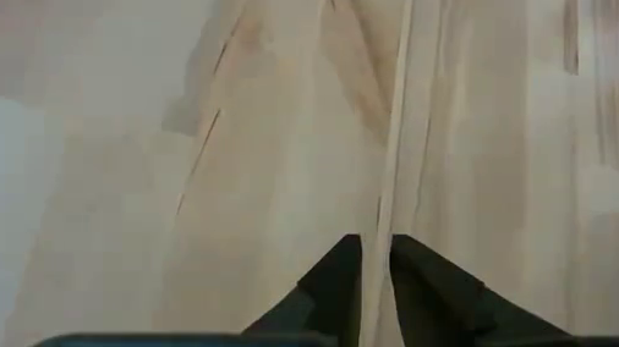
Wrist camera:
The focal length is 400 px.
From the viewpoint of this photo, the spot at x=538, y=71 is 25.1 centimetres away.
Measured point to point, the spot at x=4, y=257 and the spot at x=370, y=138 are 16.3 centimetres apart.
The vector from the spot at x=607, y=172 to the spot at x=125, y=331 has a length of 29.7 centimetres.
